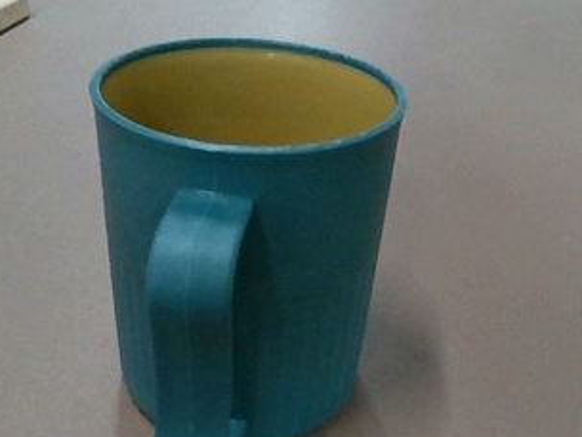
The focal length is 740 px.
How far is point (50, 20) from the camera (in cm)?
54.3
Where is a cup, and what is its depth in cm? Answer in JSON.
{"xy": [250, 205], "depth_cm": 16.0}
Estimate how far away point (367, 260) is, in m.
0.196
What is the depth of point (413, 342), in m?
0.253
